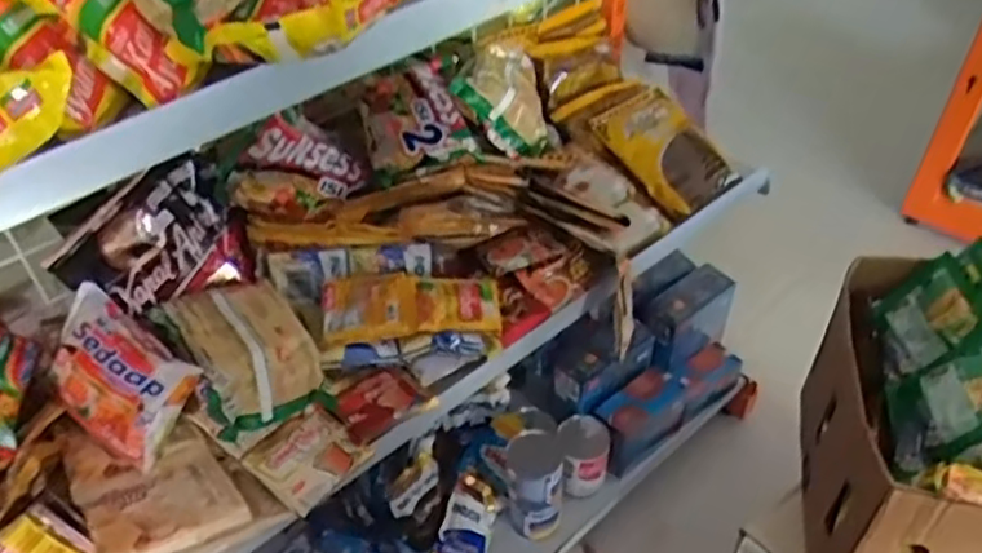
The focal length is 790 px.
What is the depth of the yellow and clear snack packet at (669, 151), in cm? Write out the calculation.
Edge pixels: (622, 102), (708, 202)
True size ≈ 16.9 cm
Apparent size = sqrt((708 - 622)^2 + (202 - 102)^2) = 132 px
Depth = focal length * true size / apparent size = 790 * 16.9 / 132 = 101.1 cm
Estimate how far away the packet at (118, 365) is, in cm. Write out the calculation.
Edge pixels: (60, 331), (174, 423)
True size ≈ 12.7 cm
Apparent size = sqrt((174 - 60)^2 + (423 - 331)^2) = 146 px
Depth = focal length * true size / apparent size = 790 * 12.7 / 146 = 68.7 cm
